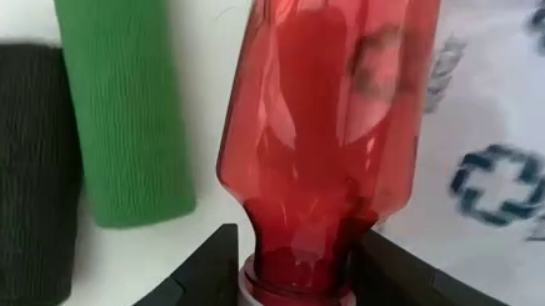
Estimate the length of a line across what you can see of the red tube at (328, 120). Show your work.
Actual size ≈ 4.1 cm
Endpoints: (229, 105), (418, 134)
Size in pixels = √((418 - 229)² + (134 - 105)²) = 191 px
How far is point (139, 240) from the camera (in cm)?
18.2
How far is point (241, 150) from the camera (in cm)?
8.4
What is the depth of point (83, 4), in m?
0.138
